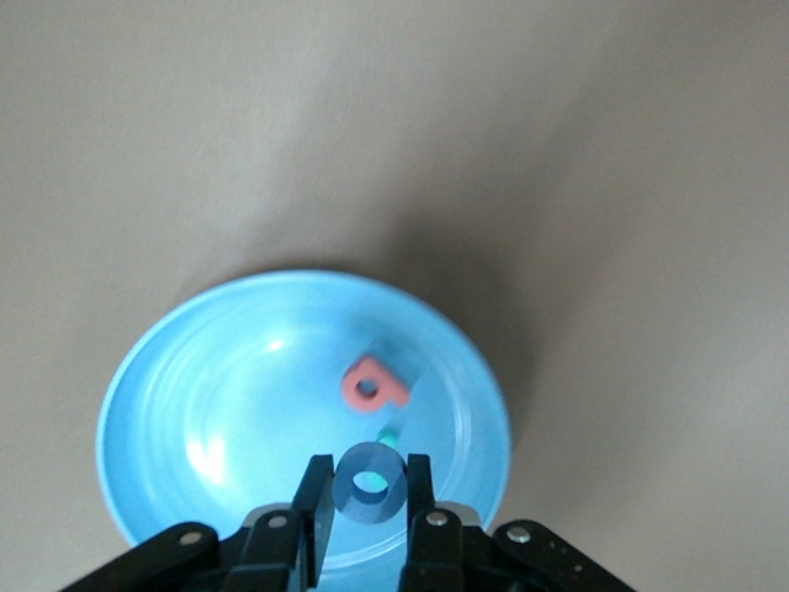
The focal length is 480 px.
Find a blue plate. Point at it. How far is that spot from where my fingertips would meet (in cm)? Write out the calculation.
Where the fingertips would meet: at (368, 482), depth ≈ 16.4 cm
Blue plate: at (223, 401), depth ≈ 24.2 cm
Ahead = object depth − fingertip depth = 24.2 − 16.4 = 7.8 cm
Right of the fingertips ≈ -7.8 cm
Down from the fingertips ≈ -1.2 cm
Total distance = √(ahead² + right² + down²) = √(7.8² + (-7.8)² + (-1.2)²) = 11.1 cm
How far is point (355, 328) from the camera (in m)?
0.233
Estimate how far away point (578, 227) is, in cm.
23.8
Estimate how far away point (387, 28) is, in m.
0.207
